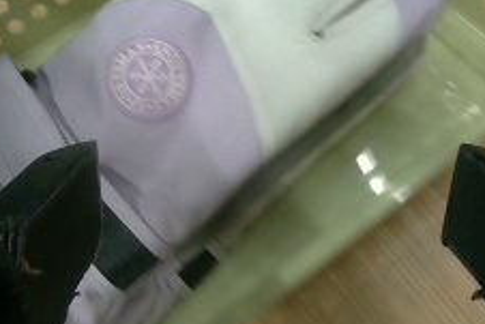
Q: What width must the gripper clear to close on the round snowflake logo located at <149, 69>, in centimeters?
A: 2.8cm
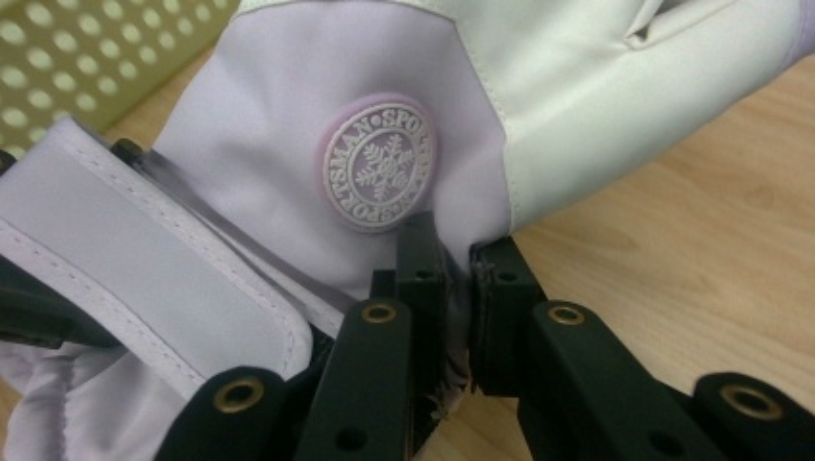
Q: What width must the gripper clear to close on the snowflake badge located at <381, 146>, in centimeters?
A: 2.8cm
